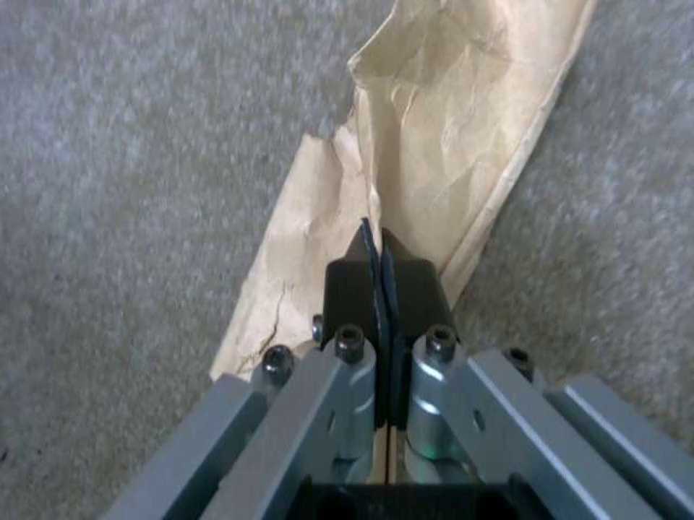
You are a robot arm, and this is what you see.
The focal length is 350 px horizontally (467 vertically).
### What's the z-distance of the paper at (x=434, y=129) from the camera in m? Return JSON.
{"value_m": 0.153}

### Depth check: is the spot at pixel (x=508, y=299) in front of the spot at pixel (x=109, y=199) from the camera's point of view? Return JSON.
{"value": true}

### Range to the spot at pixel (x=488, y=464) in m? Return JSON.
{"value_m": 0.075}

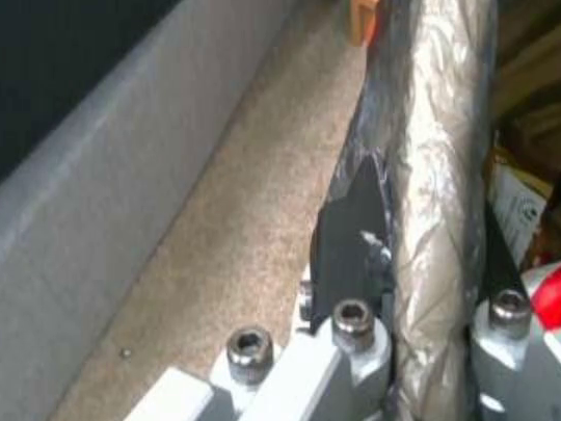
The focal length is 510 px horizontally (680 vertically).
### What's the z-distance of the spot at pixel (x=141, y=364) from the camera in m? Return JSON.
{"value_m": 0.552}

### Depth check: is the spot at pixel (x=498, y=316) in front of the spot at pixel (x=104, y=299) from the camera's point of view? Return JSON.
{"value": true}

### Range to the spot at pixel (x=388, y=377) in m? Return JSON.
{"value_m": 0.093}

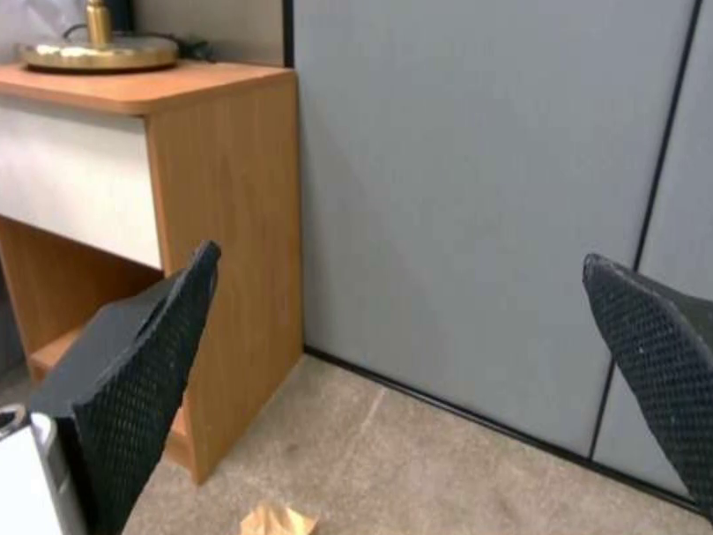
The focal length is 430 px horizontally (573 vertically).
### What's the z-distance of the spot at pixel (x=608, y=368) from the camera in m? Return JSON.
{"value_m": 0.633}

### Depth check: is the spot at pixel (x=712, y=322) in front of the scrap at (x=277, y=526) from the camera's point of view? Return JSON.
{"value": true}

### Range to the spot at pixel (x=206, y=58) in m? Return JSON.
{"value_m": 0.829}

